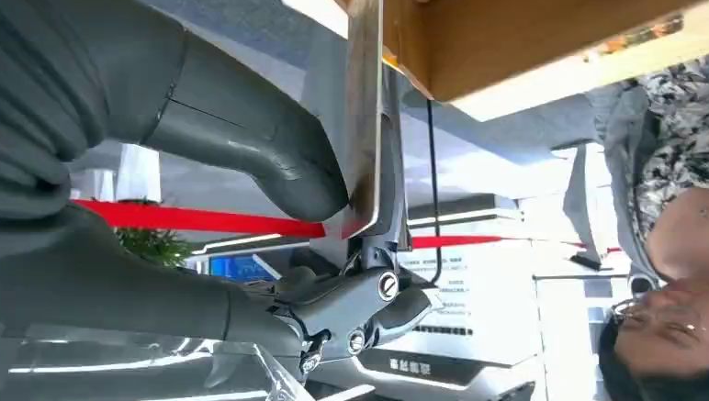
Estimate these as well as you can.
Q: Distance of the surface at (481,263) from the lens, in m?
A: 5.570
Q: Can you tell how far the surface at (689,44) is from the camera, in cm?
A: 43.5
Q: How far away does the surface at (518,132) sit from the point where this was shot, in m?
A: 3.102
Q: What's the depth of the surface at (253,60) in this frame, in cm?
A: 181.7
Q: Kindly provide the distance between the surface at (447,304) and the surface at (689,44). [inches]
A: 216.5
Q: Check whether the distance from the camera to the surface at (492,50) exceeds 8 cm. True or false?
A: true
